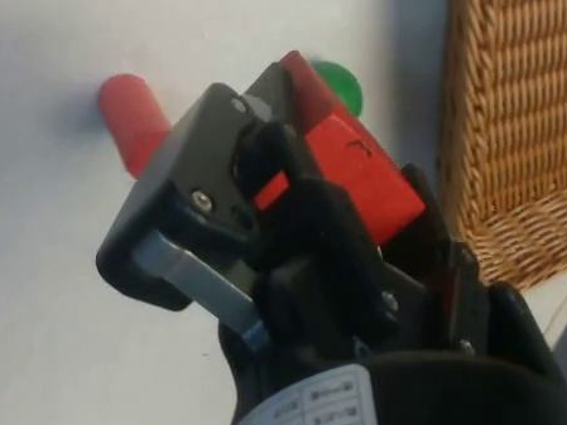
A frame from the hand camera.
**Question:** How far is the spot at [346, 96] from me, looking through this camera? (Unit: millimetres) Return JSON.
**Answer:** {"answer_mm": 421}

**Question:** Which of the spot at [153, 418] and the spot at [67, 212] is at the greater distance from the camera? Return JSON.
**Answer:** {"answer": "spot at [153, 418]"}

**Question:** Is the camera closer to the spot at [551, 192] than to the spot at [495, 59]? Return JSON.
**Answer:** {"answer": false}

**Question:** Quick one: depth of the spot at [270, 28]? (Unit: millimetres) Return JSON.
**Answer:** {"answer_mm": 419}

